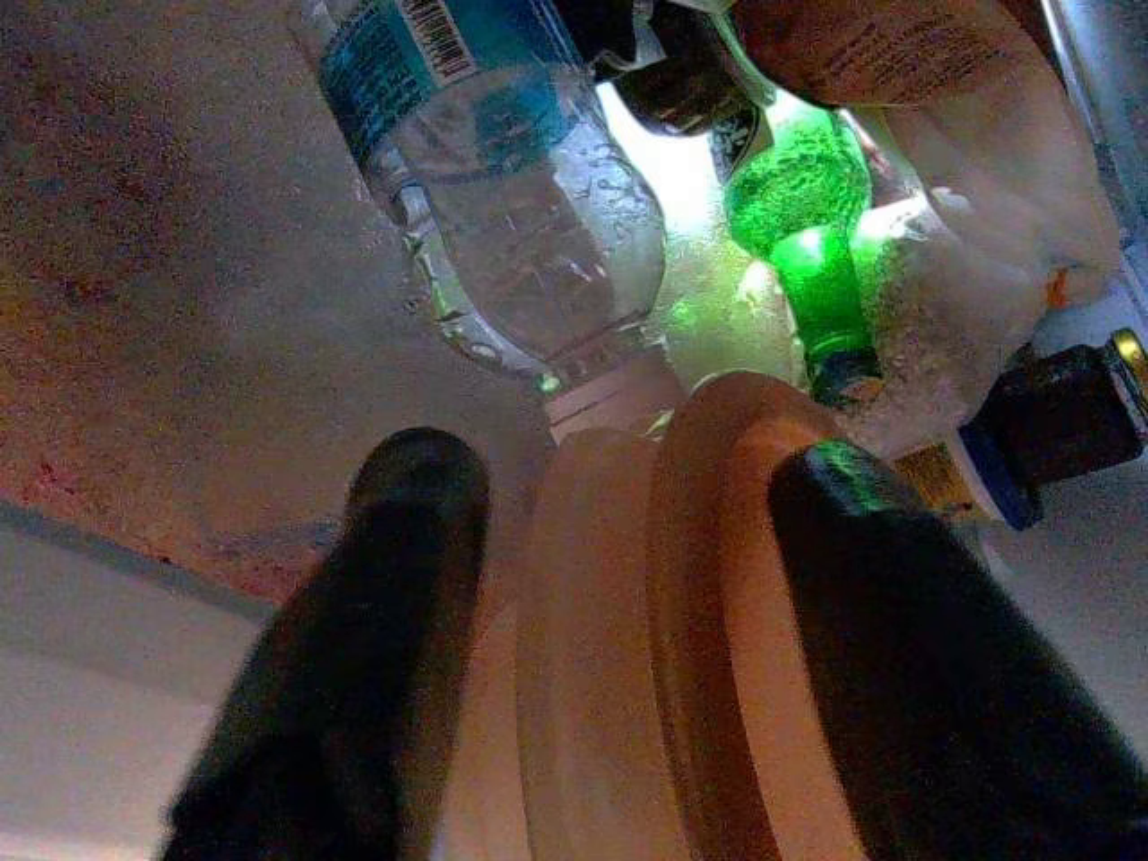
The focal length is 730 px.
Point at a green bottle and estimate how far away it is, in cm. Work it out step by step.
Position in the image: (811, 260)
Endpoints: (805, 229), (845, 404)
Size in pixels = √((845 - 805)² + (404 - 229)²) = 180 px
Physical size ≈ 7.8 cm
Distance from the camera = focal length · physical size / size in pixels = 730 · 7.8 / 180 = 31.6 cm
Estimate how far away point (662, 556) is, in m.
0.089
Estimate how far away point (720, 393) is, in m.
0.119
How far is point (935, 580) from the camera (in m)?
0.067
